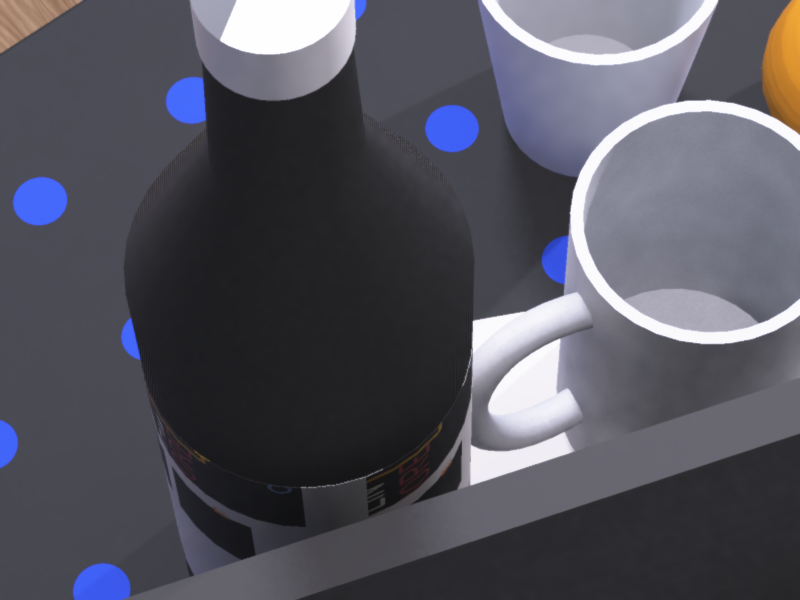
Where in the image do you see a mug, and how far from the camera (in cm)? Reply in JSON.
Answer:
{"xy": [678, 259], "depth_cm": 82.2}

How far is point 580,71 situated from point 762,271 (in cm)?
7.7

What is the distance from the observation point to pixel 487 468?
820 millimetres

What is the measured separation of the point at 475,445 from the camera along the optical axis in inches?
30.69

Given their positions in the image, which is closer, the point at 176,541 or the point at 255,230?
the point at 255,230

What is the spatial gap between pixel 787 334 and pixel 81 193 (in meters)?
0.234

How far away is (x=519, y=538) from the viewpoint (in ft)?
2.094

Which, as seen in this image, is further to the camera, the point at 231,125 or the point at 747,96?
the point at 747,96

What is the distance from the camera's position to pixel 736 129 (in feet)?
2.465

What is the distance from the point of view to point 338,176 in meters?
0.581

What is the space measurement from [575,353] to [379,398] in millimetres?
156

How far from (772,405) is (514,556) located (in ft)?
0.214

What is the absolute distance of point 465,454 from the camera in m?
0.711

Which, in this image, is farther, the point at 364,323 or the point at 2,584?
the point at 2,584

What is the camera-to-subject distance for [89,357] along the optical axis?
0.838 meters

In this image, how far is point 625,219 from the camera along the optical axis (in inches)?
31.07

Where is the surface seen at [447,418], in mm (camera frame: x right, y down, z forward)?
(11, 27, 667)

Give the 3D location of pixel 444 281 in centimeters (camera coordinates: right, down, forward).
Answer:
(0.9, -0.4, 62.6)
